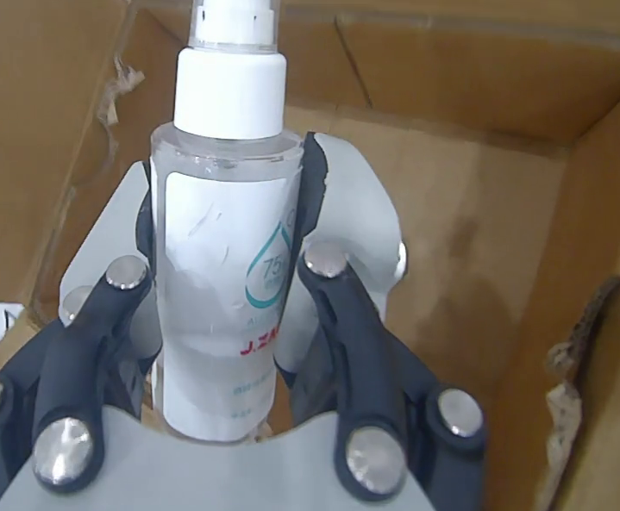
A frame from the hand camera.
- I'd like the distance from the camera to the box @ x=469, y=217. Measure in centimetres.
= 33.3
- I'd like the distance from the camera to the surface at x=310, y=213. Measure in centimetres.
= 10.6
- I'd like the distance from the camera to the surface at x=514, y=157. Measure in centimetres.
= 32.4
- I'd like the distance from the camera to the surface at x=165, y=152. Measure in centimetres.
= 9.6
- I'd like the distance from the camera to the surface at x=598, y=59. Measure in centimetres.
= 18.6
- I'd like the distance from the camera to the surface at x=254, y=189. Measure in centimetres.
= 9.9
